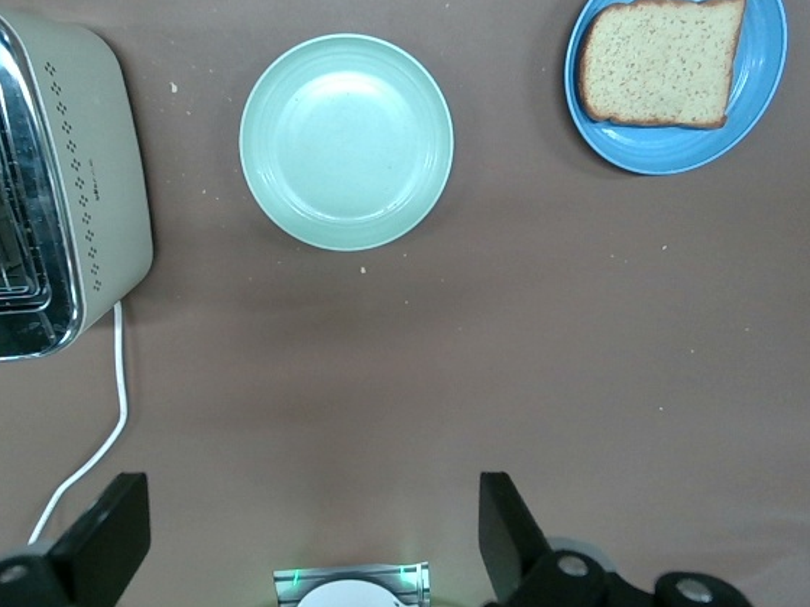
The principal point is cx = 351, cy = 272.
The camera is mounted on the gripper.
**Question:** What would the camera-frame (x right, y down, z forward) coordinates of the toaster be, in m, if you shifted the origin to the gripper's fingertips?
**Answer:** -0.210, -0.174, 0.193

